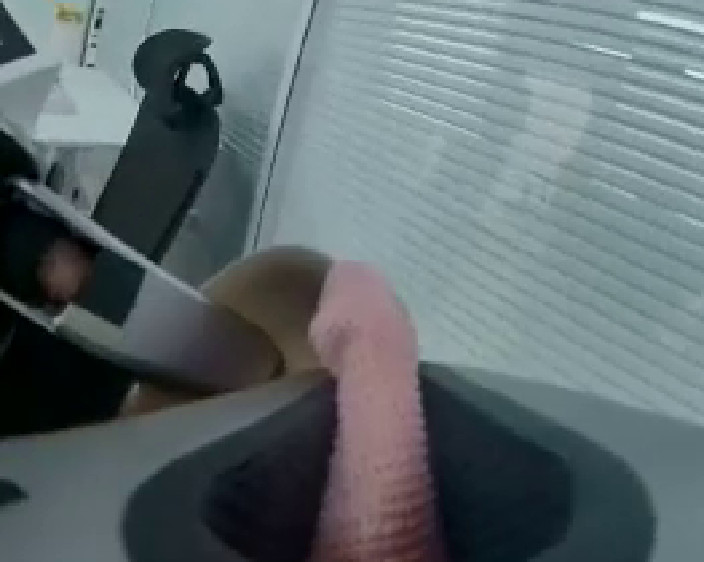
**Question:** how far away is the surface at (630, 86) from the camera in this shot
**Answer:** About 32.2 cm from the camera.

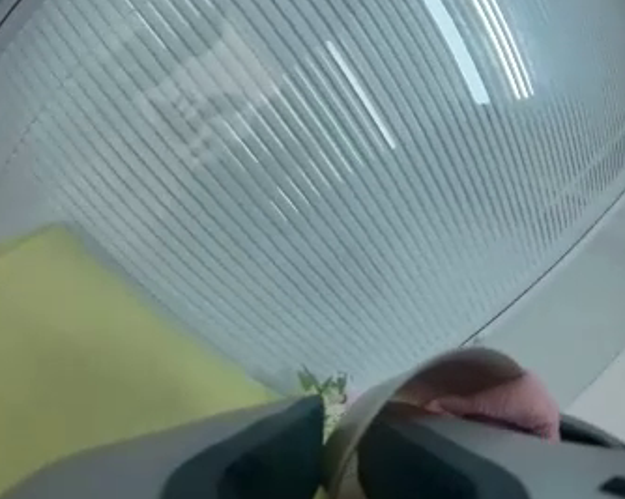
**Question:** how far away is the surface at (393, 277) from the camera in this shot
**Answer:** About 52.6 cm from the camera.

